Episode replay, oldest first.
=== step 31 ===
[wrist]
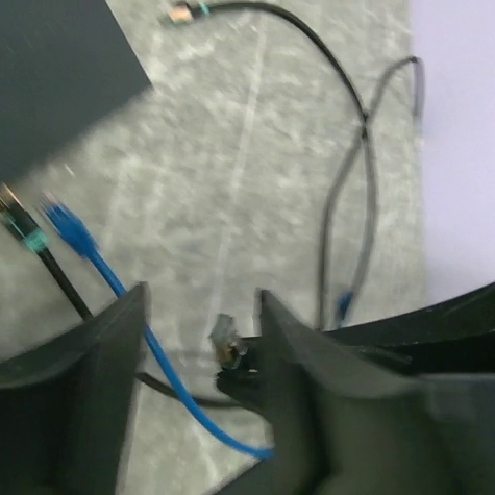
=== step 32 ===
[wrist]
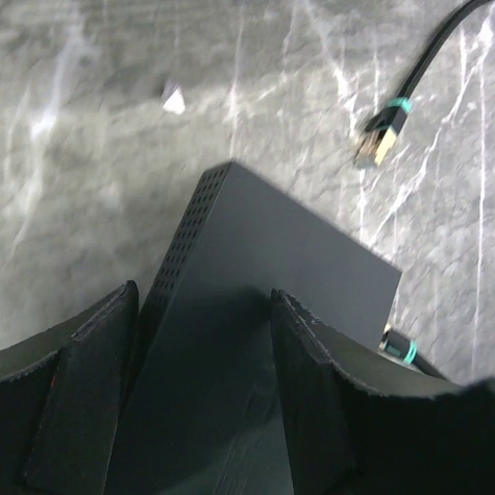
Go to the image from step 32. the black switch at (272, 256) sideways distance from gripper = Right by 2.6 cm.
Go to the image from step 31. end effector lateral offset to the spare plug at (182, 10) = Left by 2.5 cm.
